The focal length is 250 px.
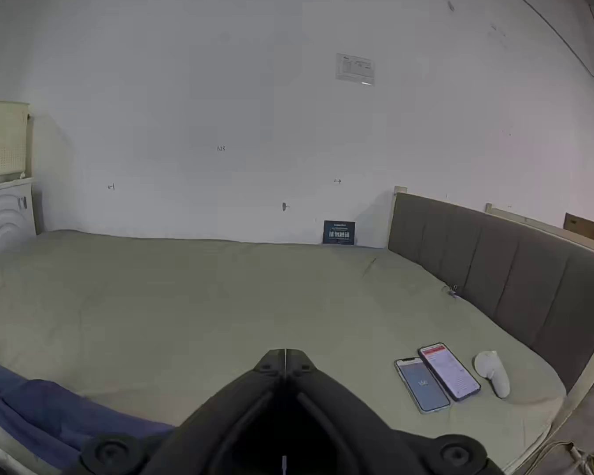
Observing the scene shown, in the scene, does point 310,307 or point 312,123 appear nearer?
point 310,307

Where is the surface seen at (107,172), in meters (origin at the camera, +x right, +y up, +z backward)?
(-1.032, 0.364, -1.084)

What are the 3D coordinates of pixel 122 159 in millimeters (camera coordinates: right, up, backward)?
(-928, 425, -1082)

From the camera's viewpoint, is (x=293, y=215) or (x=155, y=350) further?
(x=293, y=215)

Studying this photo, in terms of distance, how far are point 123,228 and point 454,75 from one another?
7.276ft

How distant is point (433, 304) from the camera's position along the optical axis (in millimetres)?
667

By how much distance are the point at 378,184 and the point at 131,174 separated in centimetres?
133.9

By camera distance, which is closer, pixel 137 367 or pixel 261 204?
pixel 137 367

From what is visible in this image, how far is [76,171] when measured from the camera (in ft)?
3.428

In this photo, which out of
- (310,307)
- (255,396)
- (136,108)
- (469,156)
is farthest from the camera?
(469,156)

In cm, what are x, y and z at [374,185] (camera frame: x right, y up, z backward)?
(42.8, 28.7, -131.4)

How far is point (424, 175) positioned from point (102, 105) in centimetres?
188.7

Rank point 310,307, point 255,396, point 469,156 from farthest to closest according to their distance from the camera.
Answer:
point 469,156, point 310,307, point 255,396

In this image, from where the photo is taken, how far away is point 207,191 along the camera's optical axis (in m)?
1.200

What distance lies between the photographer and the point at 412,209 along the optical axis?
108.5 centimetres

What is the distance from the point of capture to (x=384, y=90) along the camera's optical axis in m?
1.181

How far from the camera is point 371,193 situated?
4.338ft

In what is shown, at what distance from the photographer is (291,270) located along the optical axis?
906mm

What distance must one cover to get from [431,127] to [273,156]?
0.957 meters

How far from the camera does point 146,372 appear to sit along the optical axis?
357 mm

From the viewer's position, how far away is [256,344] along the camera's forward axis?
0.493 metres

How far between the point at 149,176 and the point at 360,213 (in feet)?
3.775

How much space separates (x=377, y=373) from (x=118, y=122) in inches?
60.75
